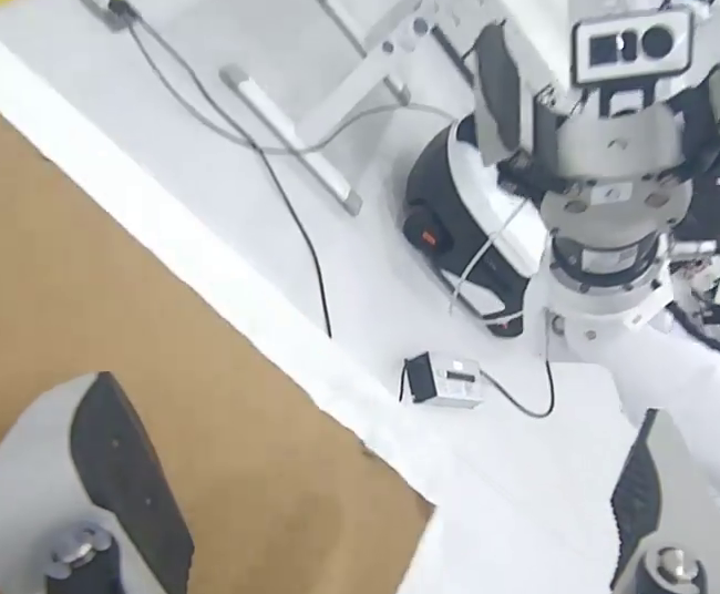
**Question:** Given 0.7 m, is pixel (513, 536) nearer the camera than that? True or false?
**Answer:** False.

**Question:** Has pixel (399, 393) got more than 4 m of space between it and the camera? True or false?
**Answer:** False.

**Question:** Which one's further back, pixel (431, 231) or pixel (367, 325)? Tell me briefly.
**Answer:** Pixel (431, 231) is farther.

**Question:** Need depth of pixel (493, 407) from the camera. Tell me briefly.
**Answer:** 1.73 m, roughly.

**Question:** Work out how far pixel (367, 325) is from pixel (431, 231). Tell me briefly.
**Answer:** Around 0.43 m, point to point.

